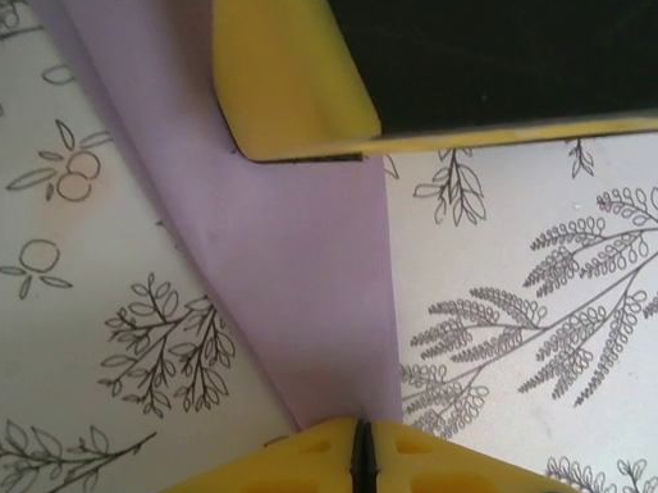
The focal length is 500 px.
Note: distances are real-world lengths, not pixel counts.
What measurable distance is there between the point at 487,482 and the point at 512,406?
38mm

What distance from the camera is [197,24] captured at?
0.090m

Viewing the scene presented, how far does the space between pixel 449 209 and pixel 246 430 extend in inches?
2.25

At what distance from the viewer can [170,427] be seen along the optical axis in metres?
0.089

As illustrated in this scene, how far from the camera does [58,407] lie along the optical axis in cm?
8.6

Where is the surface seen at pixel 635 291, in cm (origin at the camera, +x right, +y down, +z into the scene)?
(6.7, 1.0, 10.5)

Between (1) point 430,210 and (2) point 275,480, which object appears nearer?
(2) point 275,480

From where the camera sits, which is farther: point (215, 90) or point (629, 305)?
point (629, 305)

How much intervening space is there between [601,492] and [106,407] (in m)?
0.102

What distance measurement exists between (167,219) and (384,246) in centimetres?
4.0

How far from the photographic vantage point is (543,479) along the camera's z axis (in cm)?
6.4

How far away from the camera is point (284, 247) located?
0.302 feet

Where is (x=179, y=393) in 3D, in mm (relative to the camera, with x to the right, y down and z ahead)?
(-26, 26, 89)

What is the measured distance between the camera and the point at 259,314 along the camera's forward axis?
9.1 cm

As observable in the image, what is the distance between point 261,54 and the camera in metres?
0.062

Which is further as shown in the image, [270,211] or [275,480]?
[270,211]

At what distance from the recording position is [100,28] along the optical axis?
0.286ft

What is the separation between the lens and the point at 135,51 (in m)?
0.088

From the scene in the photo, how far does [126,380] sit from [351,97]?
0.214ft

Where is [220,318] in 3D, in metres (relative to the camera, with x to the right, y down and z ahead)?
(-0.019, 0.013, 0.090)

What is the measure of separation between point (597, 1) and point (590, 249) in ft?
0.249
